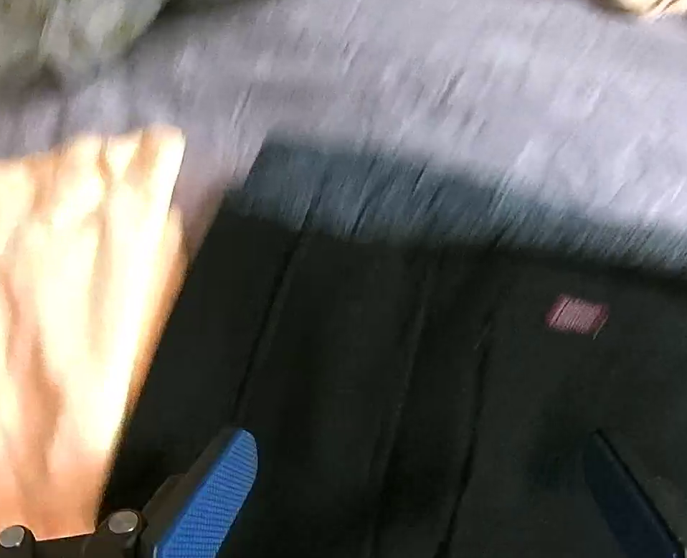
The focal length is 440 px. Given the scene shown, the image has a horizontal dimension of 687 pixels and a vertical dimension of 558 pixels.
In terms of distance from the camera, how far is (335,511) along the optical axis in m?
0.13

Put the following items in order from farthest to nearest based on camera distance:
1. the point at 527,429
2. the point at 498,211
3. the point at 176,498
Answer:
the point at 498,211
the point at 527,429
the point at 176,498

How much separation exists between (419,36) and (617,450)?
0.804 feet

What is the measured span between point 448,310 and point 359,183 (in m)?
0.07

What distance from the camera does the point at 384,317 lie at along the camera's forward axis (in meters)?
0.15

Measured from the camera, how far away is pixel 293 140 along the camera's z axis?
0.677 feet

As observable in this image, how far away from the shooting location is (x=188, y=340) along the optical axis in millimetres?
168

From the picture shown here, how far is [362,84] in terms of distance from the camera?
228 millimetres

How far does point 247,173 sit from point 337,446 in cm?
12.8

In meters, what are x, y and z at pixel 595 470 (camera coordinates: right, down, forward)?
(0.061, 0.047, 0.089)

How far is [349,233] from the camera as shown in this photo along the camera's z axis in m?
0.17

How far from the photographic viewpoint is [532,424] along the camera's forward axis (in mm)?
126

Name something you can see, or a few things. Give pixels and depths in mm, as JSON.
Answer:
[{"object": "bed", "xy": [486, 70], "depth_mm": 220}, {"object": "black pants", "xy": [486, 465], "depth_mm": 125}]

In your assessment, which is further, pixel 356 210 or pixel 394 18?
pixel 394 18

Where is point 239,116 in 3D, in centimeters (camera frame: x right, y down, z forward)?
(-6.1, -9.1, 23.5)

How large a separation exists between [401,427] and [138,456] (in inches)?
4.13

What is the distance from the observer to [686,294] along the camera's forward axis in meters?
0.14

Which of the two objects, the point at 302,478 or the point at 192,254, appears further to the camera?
the point at 192,254
